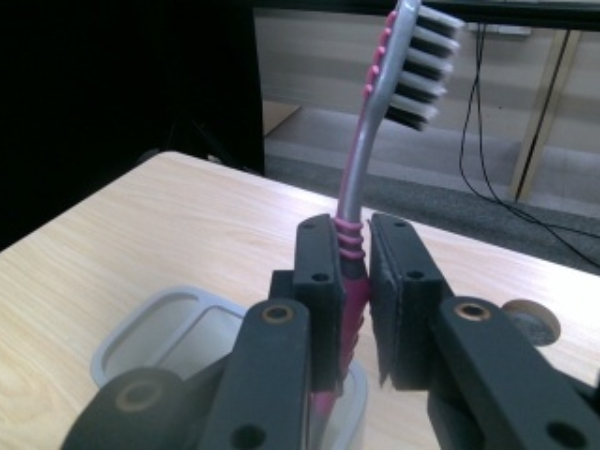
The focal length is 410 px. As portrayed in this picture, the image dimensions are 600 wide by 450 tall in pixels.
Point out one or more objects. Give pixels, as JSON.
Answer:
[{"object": "small dark disc", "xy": [531, 325]}]

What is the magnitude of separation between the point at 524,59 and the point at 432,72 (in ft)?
4.688

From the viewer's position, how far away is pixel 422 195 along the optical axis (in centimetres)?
171.7

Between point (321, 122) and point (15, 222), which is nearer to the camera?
point (15, 222)

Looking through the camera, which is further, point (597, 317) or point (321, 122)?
point (321, 122)

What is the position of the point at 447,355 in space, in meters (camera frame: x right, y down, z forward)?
(0.025, 0.022, 0.067)

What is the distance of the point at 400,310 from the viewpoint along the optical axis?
78mm

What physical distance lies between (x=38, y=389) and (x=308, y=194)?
34.5cm

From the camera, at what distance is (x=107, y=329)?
39.2 centimetres

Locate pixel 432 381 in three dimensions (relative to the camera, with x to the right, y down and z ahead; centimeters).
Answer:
(2.6, 3.1, 7.9)

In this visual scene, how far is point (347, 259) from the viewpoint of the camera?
10.7cm

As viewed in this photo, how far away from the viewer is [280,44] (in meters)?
1.660

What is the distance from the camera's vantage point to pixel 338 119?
2.201 metres

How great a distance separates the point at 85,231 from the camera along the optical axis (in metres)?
0.511

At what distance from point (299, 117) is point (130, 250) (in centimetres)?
195.0

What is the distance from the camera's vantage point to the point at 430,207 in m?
1.663

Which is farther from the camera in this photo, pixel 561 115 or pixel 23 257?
pixel 561 115

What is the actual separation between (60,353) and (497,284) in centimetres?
41.2
